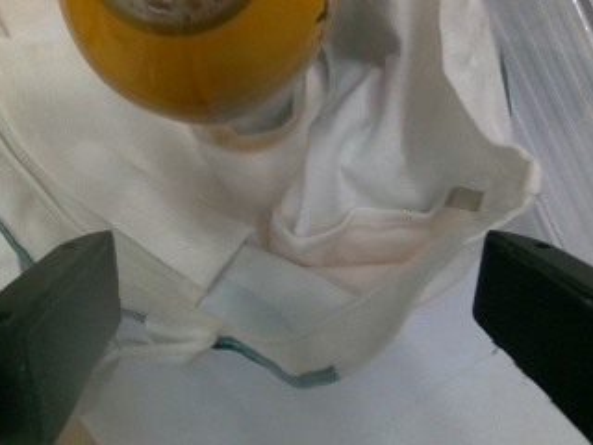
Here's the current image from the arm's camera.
what's the real distance pixel (590, 188) to the bottle at (197, 50)
Roughly is fine.
They're about 22 cm apart.

In this picture, how far from the camera is the bottle at (197, 50)? Roughly is fine.
Its depth is about 8 cm.

Camera-to-pixel (440, 97) range? Roughly is fine.
Approximately 13 cm.

Of pixel (15, 197) and pixel (590, 188), which is a longer way from the camera?
It's pixel (590, 188).

I want to know how far pixel (223, 108) is from the camera. Roughly is fine.
Maybe 9 cm.

Can you tell if pixel (445, 93) is closer to the camera than pixel (573, 201)?
yes

Distance of pixel (271, 21) from the lens? Roughly is fine.
It's roughly 8 cm from the lens.

How far off is pixel (573, 201) from pixel (445, 93)? Roughly is fine.
I get 13 cm.

